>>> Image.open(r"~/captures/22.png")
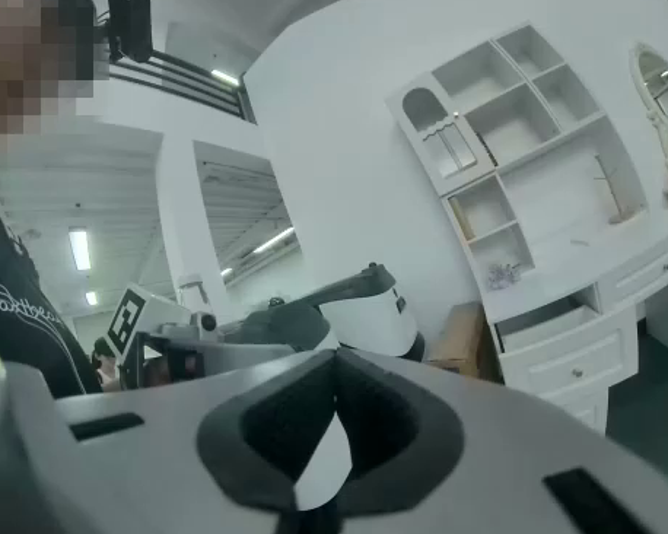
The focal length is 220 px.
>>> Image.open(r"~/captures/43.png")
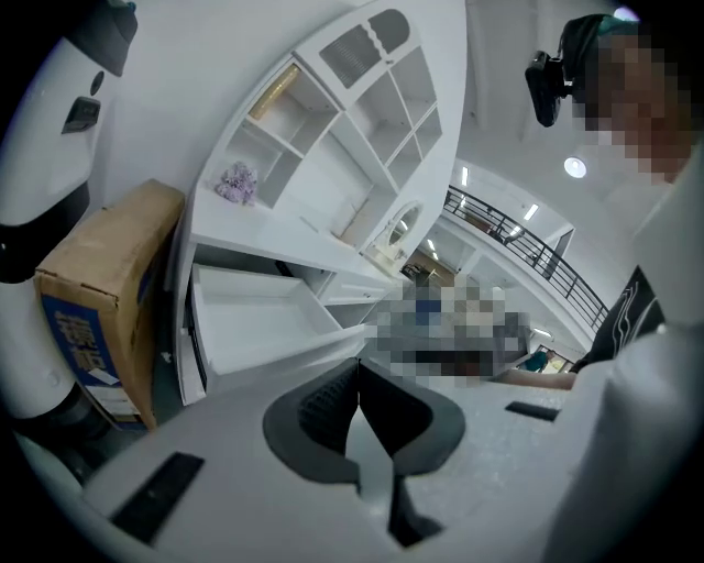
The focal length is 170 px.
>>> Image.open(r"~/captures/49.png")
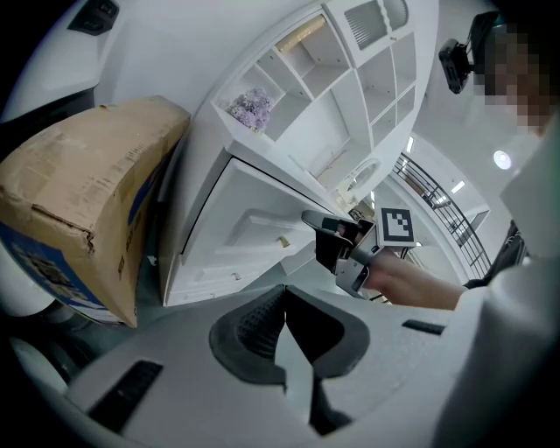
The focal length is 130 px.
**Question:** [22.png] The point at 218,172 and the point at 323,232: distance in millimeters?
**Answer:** around 1479 millimeters

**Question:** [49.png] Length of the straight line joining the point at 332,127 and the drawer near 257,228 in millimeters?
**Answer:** around 1010 millimeters

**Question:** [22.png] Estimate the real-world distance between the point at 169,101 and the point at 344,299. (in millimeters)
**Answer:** around 1875 millimeters

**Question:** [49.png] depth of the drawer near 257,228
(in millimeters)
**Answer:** around 248 millimeters

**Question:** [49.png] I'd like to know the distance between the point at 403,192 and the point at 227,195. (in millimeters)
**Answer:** around 4899 millimeters

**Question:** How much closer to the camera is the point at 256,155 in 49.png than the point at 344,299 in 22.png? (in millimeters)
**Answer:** 812 millimeters

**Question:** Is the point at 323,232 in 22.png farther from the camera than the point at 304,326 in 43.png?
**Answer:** yes

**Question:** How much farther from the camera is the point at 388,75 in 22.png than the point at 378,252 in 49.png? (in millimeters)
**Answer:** 1009 millimeters

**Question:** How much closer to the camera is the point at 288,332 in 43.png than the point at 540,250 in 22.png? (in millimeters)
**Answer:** 511 millimeters

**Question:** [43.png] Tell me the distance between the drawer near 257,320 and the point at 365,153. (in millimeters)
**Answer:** around 916 millimeters

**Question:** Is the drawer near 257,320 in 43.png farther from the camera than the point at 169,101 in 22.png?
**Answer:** no

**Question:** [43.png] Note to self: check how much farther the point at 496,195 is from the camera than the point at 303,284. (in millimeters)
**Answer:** around 3337 millimeters

